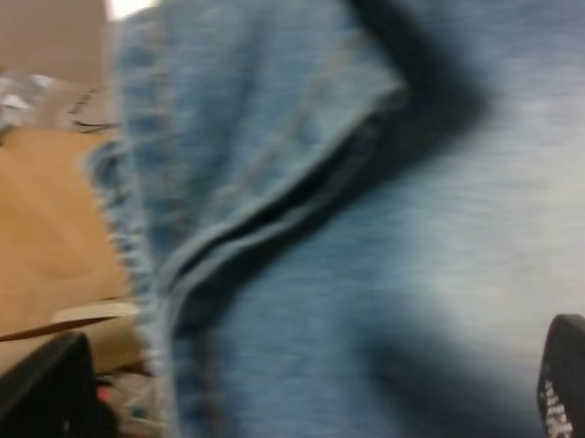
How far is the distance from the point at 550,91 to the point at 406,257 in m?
0.07

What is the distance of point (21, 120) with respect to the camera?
4.182ft

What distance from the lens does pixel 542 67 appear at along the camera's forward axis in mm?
183

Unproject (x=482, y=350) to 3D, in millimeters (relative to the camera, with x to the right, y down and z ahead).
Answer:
(58, 40, 190)

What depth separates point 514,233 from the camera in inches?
7.33

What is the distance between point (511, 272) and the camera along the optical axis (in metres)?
0.19

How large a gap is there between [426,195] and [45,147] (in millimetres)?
1222

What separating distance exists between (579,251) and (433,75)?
7.0 centimetres

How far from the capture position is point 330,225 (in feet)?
0.70

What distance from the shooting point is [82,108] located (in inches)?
45.97

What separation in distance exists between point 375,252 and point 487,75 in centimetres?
6.7

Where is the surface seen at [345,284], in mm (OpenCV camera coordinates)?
(18, 22, 211)

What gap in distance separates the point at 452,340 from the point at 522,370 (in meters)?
0.02

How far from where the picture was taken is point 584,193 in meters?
0.18

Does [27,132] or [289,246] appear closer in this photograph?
[289,246]

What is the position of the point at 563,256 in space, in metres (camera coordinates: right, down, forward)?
(0.078, 0.011, 0.180)

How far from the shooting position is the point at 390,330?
20.4 centimetres

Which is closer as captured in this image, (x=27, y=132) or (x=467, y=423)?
(x=467, y=423)

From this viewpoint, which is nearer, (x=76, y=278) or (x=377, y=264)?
(x=377, y=264)

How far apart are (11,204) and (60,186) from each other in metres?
0.16

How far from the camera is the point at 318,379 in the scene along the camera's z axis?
0.21 m
